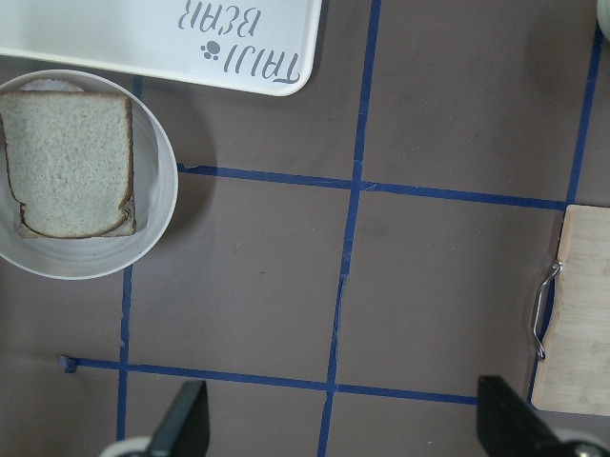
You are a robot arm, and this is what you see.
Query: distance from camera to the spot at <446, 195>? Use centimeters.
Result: Approximately 48.8 centimetres.
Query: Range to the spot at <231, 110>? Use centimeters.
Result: Approximately 47.8 centimetres.
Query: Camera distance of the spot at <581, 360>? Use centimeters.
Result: Approximately 50.1 centimetres.
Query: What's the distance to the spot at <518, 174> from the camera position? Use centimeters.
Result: Approximately 48.4 centimetres.
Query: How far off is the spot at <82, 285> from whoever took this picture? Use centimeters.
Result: Approximately 50.8 centimetres.
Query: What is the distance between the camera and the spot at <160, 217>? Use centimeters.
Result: Approximately 48.2 centimetres.
